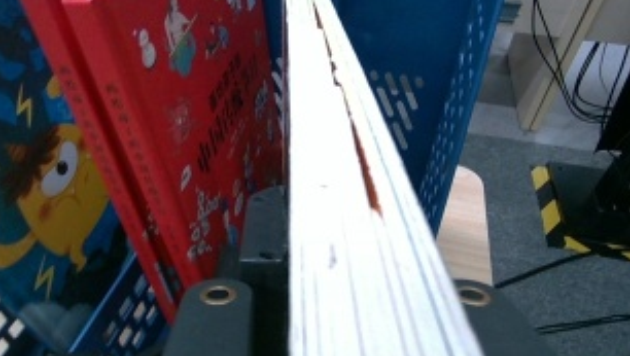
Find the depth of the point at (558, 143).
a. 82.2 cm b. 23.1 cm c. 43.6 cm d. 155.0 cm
d

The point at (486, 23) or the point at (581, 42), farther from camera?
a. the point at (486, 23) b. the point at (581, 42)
b

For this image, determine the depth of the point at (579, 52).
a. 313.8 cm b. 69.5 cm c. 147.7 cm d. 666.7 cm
c

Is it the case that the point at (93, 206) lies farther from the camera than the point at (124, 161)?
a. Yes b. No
a

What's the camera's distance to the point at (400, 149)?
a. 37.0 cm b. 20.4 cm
a

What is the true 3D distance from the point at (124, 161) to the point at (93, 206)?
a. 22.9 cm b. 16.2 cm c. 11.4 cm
c

